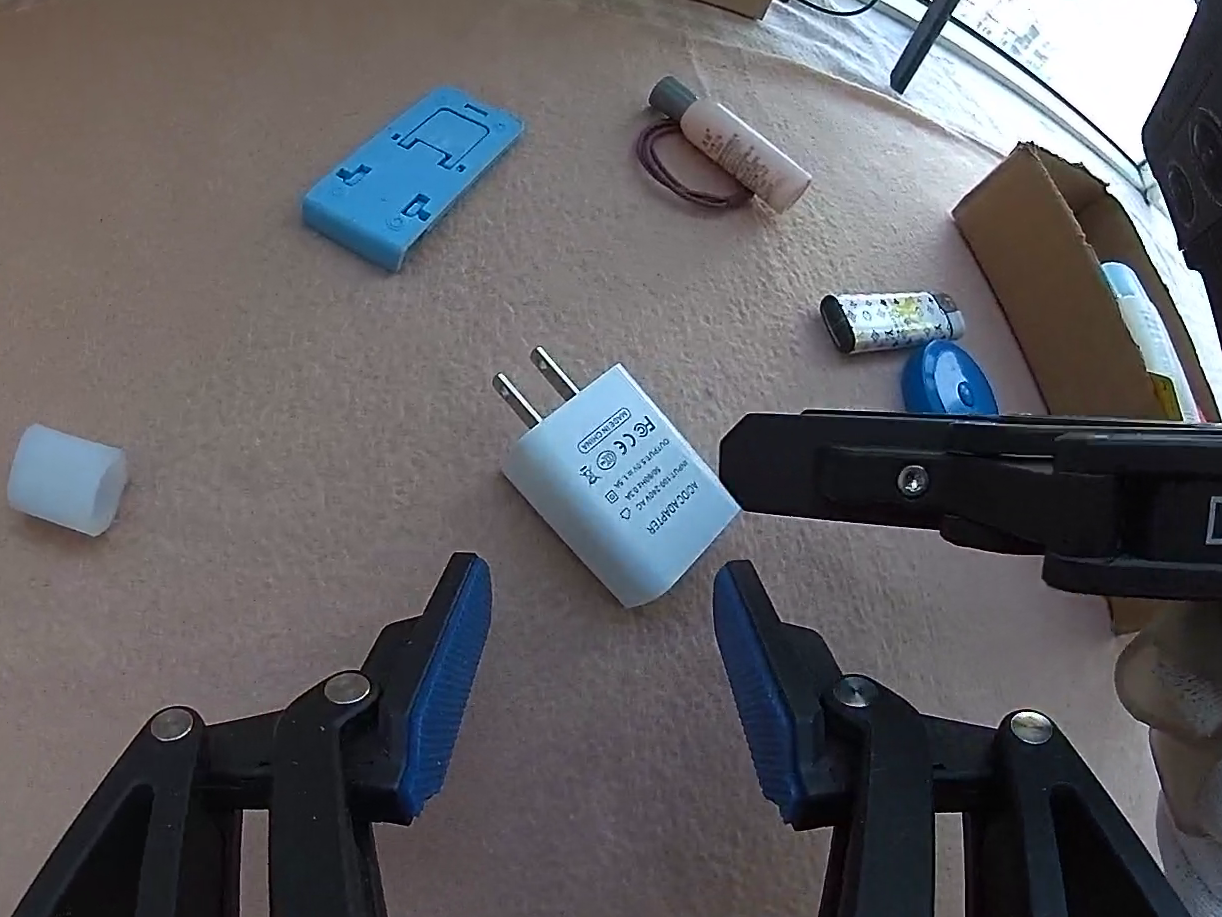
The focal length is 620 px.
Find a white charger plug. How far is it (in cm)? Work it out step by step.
Position in the image: (607, 469)
Edges: (542, 516), (661, 413)
Size in the image = √((661 − 542)² + (516 − 413)²) = 157 px
Real size ≈ 3.6 cm
Depth = focal length × real size ÷ size in the image = 620 × 3.6 ÷ 157 = 14.2 cm
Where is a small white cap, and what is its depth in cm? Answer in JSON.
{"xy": [85, 469], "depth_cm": 10.0}
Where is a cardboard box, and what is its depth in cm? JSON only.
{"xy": [1040, 225], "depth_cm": 23.7}
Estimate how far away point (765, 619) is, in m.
0.09
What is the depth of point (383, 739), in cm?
6.8
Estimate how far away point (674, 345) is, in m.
0.18
